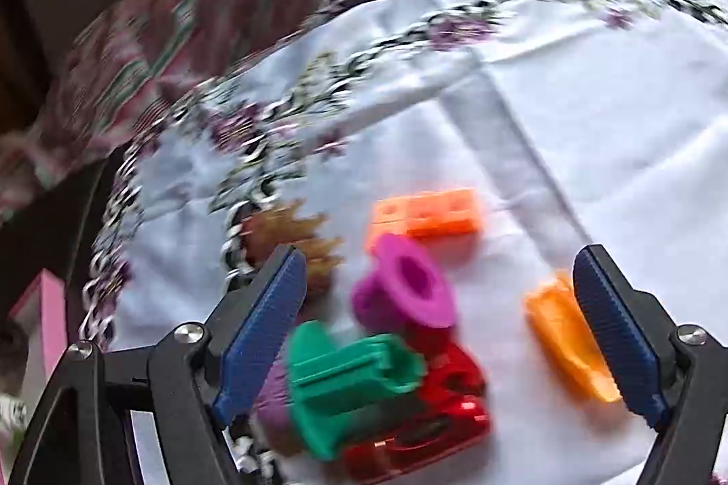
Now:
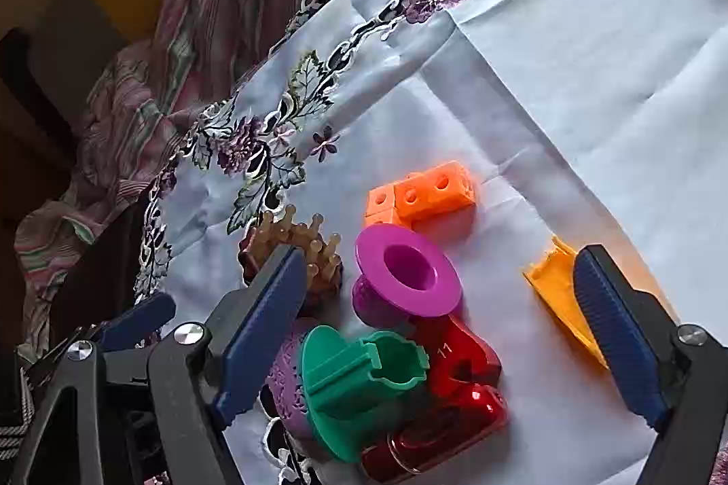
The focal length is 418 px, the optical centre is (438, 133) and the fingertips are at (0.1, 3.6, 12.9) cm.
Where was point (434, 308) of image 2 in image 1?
[439, 320]
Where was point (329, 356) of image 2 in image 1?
[324, 351]
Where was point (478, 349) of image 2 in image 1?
[471, 364]
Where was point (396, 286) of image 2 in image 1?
[405, 295]
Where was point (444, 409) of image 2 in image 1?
[434, 415]
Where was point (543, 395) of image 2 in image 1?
[526, 413]
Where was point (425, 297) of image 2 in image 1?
[432, 310]
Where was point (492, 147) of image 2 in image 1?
[501, 182]
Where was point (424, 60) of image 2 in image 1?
[443, 88]
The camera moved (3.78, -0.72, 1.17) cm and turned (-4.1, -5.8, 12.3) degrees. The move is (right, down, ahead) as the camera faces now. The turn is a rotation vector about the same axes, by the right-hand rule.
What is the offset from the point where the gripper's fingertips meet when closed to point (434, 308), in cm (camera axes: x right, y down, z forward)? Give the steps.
Match in image 1: (439, 320)
Lens distortion: small
Corrected for the turn = (439, 320) rotated by (4.1, 5.8, -12.3) degrees = (517, 278)
Parallax in x = 517 − 434 = 83 px
Pixels from centre = 517 − 438 = 79 px
Depth = (focal length × move right − pixels from centre × move ahead) / parallax = (418 × 3.78 − 79 × 1.17) / 83 = (1580.04 − 92.43) / 83 = 1487.61 / 83 = 17.9 cm
Right of the camera ≈ -0.2 cm
Down from the camera ≈ 8.0 cm
From the fingertips = (right, down, depth) − fingertips = (-0.2, 8.0, 17.9) − (0.1, 3.6, 12.9) = (-0.3, 4.4, 5.0) cm
Between the fingers? no
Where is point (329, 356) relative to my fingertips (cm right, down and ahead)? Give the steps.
Match in image 1: (324, 351)
Lens distortion: noticeable, but triangulation still works here
Corrected for the turn = (324, 351) rotated by (4.1, 5.8, -12.3) degrees = (414, 325)
Parallax in x = 414 − 329 = 85 px
Pixels from centre = 414 − 438 = -24 px
Depth = (focal length × move right − pixels from centre × move ahead) / parallax = (418 × 3.78 − (-24) × 1.17) / 85 = (1580.04 − (-28.08)) / 85 = 1608.12 / 85 = 18.9 cm
Right of the camera ≈ -5.6 cm
Down from the camera ≈ 11.5 cm
From the fingertips = (right, down, depth) − fingertips = (-5.6, 11.5, 18.9) − (0.1, 3.6, 12.9) = (-5.7, 7.9, 6.0) cm
Between the fingers? no
